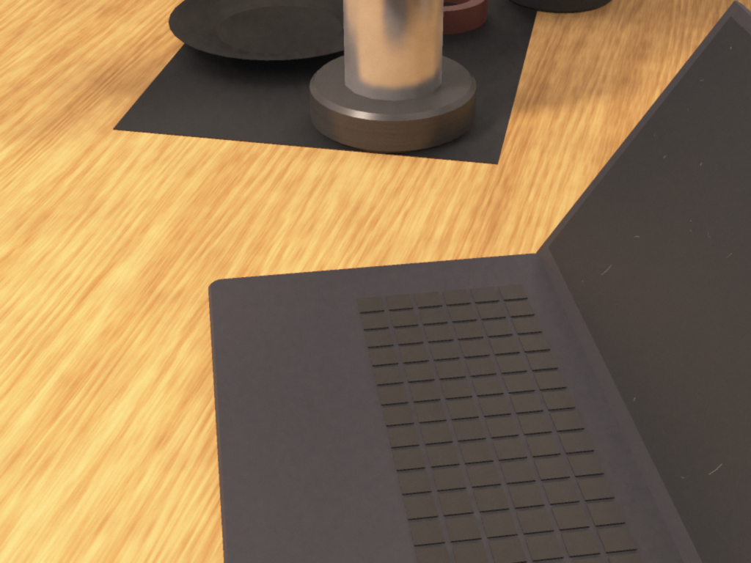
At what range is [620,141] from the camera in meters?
1.034

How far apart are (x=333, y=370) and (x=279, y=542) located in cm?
14.6

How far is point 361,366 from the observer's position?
2.503ft

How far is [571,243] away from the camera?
83.5cm

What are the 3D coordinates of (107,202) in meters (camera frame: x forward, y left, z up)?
(0.955, 0.204, 0.060)

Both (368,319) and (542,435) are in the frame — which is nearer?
(542,435)

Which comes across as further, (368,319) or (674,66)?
(674,66)

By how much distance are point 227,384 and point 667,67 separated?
60.3 cm

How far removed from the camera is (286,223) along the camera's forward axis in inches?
36.54

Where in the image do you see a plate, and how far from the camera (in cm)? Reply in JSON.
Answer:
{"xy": [260, 28], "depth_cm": 122.9}

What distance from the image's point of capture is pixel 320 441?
0.705 metres

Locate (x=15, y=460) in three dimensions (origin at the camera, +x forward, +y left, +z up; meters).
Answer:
(0.711, 0.204, -0.101)

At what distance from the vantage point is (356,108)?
1008mm

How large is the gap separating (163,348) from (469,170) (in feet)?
1.034

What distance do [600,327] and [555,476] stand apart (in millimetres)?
126

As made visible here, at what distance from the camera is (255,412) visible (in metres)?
0.727

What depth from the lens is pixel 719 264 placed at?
0.695 m
